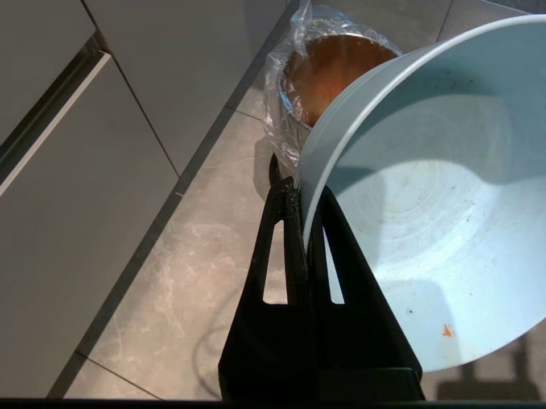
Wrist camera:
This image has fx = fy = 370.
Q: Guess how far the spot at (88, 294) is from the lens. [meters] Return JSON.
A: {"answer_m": 0.54}
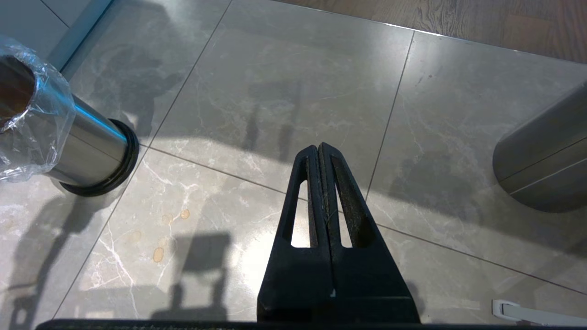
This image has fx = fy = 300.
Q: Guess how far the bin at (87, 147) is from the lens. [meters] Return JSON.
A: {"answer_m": 0.67}
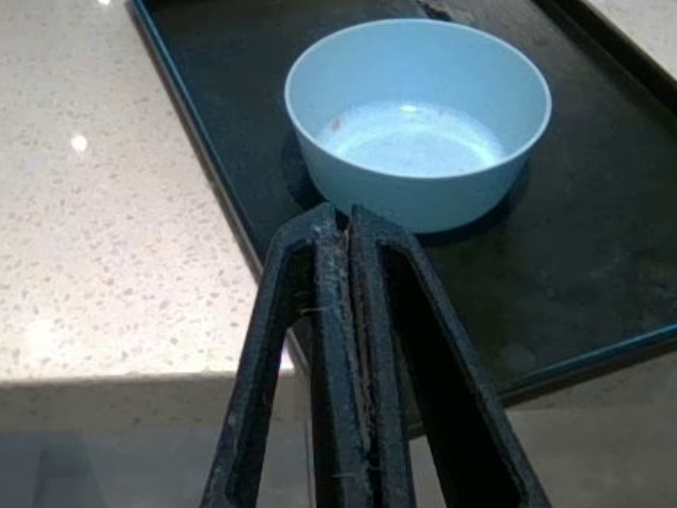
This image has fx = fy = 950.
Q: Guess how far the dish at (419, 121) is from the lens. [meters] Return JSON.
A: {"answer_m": 0.50}
